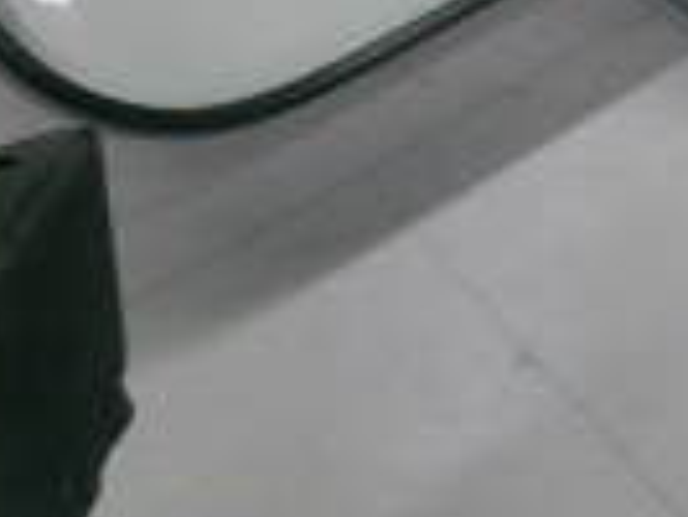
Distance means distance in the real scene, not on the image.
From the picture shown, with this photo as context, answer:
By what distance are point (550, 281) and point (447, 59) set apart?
0.05 m

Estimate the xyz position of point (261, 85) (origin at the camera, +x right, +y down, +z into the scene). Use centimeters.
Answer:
(-1.1, -2.3, 15.1)

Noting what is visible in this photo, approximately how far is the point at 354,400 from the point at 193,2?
0.06 meters

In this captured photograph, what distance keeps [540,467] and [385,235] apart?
0.148ft

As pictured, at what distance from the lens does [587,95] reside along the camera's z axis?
19.1 centimetres

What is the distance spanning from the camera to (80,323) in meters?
0.10

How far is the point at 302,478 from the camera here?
0.15 metres

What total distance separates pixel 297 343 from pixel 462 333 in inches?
0.96

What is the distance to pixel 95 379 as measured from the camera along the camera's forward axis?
4.02 inches

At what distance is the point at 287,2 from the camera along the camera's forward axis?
153mm

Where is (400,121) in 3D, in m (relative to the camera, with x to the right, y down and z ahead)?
(0.010, -0.023, 0.190)

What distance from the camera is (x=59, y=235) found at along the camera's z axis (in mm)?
96

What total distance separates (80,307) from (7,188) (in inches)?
0.46

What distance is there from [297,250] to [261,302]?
1.1cm

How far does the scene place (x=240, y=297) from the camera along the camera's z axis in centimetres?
17.0

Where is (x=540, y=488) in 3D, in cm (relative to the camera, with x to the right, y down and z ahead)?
(2.7, 3.1, 15.0)

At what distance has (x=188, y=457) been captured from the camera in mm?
155

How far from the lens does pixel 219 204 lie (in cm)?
18.1
